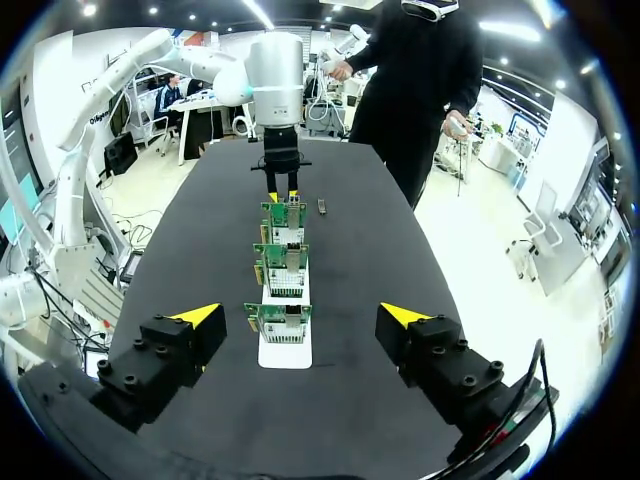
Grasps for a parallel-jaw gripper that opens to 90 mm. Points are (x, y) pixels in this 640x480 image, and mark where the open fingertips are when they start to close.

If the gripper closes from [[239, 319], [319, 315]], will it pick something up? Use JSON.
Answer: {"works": true}

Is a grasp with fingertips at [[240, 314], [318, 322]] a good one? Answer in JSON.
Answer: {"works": true}

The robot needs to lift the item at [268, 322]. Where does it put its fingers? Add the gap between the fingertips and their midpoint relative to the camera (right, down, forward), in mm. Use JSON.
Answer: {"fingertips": [[239, 315], [320, 317]], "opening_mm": 86, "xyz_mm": [-31, 88, 208]}

